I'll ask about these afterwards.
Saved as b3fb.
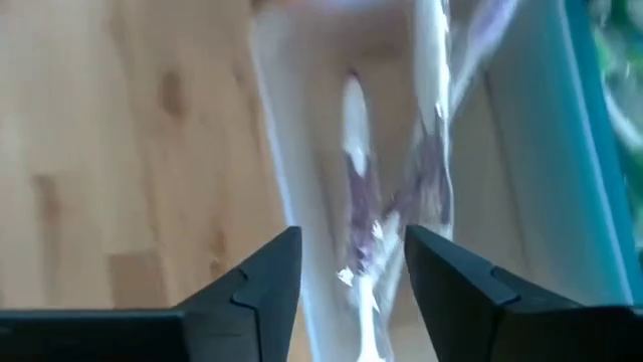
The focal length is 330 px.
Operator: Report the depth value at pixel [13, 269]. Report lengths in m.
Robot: Approx. 0.235 m
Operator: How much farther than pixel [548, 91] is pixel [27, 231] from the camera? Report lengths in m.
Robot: Approx. 0.091 m
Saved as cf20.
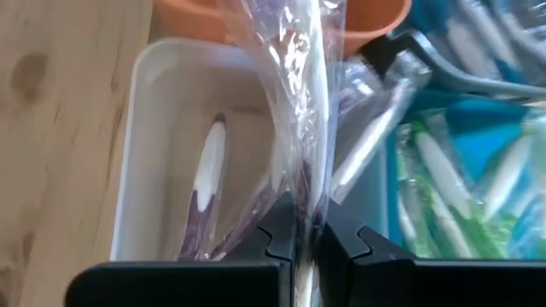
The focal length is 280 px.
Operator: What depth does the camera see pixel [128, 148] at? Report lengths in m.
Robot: Approx. 0.119 m
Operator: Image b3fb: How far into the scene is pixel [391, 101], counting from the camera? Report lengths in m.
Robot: Approx. 0.200 m
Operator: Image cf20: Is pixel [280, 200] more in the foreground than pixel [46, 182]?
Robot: Yes
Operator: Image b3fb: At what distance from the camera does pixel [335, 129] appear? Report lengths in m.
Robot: Approx. 0.205 m
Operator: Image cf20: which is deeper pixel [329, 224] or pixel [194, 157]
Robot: Pixel [194, 157]
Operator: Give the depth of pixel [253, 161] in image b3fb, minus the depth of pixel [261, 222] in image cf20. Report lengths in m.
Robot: 0.136 m
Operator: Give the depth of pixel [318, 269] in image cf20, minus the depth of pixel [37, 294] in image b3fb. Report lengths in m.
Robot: -0.150 m
